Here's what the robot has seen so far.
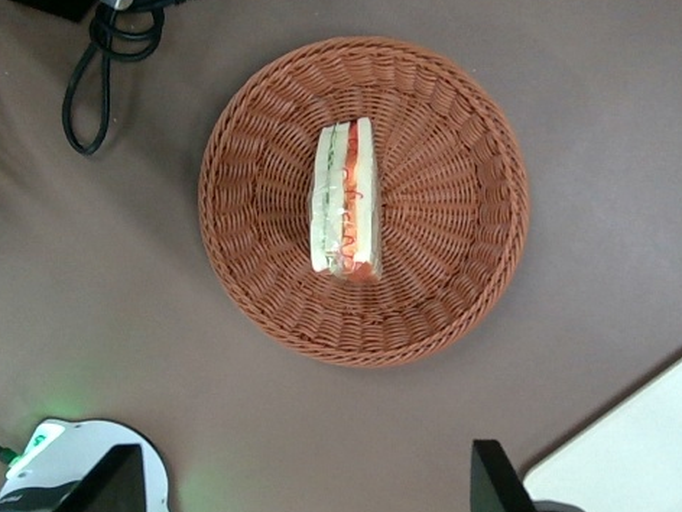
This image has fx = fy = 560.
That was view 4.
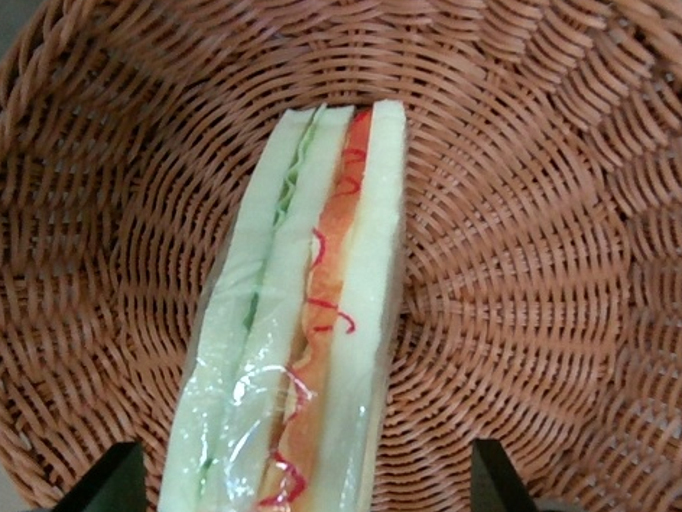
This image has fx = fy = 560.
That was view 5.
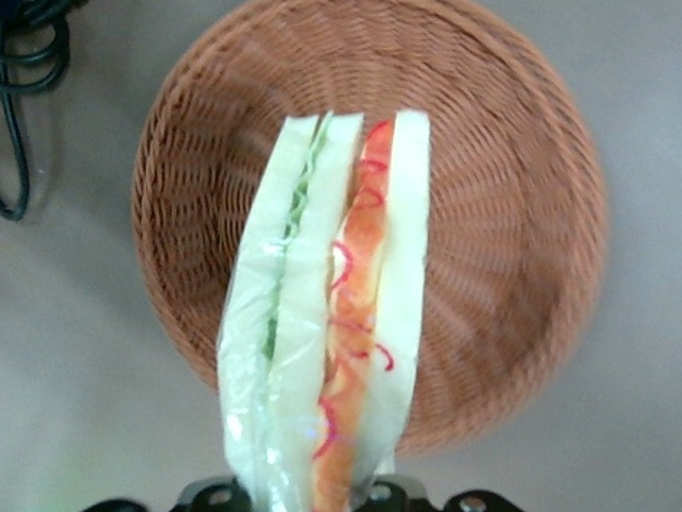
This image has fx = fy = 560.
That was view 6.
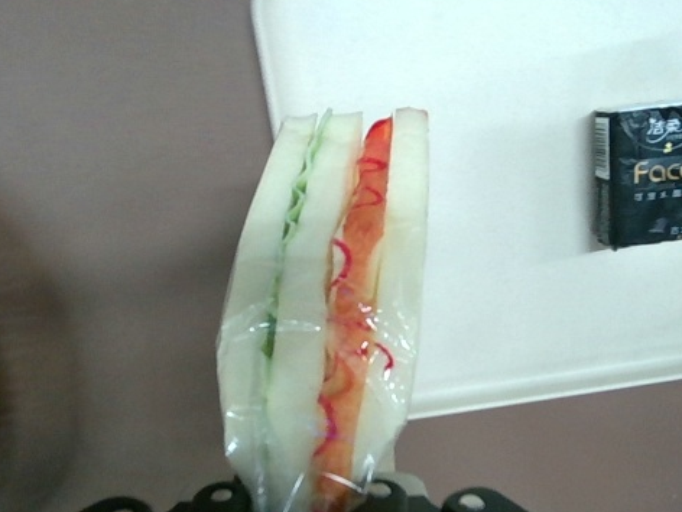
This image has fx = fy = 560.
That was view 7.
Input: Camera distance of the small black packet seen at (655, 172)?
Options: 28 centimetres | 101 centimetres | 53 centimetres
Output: 28 centimetres
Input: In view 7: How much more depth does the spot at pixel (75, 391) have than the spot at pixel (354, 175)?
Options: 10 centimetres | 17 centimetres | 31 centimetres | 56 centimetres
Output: 17 centimetres
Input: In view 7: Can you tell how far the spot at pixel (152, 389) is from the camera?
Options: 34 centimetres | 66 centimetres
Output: 34 centimetres
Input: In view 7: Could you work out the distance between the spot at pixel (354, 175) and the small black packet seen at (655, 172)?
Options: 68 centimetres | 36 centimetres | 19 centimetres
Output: 19 centimetres
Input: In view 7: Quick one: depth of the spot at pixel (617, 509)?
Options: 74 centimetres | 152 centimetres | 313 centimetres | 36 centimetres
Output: 36 centimetres
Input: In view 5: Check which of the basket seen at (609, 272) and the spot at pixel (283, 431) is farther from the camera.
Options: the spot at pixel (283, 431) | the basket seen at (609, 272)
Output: the basket seen at (609, 272)
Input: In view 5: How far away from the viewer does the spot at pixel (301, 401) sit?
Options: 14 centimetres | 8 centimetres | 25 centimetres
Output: 14 centimetres
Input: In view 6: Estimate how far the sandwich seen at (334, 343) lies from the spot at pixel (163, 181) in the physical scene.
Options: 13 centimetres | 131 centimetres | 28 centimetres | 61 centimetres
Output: 28 centimetres
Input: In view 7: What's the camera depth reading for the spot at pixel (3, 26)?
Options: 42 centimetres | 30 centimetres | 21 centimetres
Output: 30 centimetres
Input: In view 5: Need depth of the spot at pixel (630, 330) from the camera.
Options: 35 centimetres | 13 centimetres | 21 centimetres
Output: 21 centimetres
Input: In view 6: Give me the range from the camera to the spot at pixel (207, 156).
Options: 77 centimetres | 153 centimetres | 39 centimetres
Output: 39 centimetres
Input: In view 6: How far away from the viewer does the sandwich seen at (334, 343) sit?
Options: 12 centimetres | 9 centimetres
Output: 12 centimetres
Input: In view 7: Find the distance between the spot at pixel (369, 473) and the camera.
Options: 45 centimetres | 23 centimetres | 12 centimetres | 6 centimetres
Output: 12 centimetres
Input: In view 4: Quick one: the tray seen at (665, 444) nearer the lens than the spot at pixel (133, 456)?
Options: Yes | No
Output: No
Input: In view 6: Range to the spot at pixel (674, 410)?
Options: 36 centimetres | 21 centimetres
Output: 36 centimetres
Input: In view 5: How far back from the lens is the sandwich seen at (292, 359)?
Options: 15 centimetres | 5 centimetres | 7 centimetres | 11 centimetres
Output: 15 centimetres
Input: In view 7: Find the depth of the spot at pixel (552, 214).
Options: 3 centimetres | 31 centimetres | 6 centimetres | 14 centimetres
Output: 31 centimetres
